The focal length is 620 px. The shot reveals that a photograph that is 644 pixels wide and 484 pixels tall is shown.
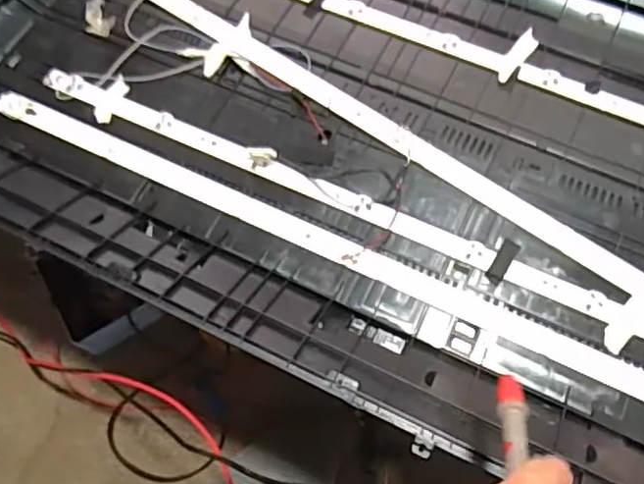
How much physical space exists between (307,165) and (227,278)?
4.10 inches

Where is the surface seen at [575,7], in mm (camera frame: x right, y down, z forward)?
(209, -192, 480)

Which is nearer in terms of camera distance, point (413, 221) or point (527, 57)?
point (413, 221)

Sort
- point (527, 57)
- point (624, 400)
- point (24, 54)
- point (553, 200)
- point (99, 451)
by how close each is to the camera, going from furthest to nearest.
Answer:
point (99, 451), point (24, 54), point (527, 57), point (553, 200), point (624, 400)

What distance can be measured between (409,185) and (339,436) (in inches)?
13.58

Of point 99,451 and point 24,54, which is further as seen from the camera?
point 99,451

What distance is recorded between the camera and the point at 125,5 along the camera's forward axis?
1.773 ft

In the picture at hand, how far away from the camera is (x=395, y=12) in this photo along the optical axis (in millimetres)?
505

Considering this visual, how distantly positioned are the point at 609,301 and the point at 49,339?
0.61 m

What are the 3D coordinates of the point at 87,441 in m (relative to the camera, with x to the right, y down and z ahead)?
(-0.246, 0.210, 0.709)

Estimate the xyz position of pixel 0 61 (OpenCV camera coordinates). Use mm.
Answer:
(-262, -151, 534)

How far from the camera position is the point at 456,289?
0.42m

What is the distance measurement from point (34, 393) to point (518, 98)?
23.70 inches

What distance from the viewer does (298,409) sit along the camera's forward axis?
69.3 cm

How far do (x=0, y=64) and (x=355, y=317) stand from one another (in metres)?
0.37

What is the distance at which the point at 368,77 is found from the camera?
48.8 cm

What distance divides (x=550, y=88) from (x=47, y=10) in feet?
1.40

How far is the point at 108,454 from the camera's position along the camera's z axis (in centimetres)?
70.1

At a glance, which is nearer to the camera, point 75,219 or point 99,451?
point 75,219

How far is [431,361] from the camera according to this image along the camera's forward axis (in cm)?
39.7

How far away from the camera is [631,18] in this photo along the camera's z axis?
1.534 feet

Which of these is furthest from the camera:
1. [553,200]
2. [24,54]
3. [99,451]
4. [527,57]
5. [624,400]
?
[99,451]

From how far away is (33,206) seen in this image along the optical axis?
447mm
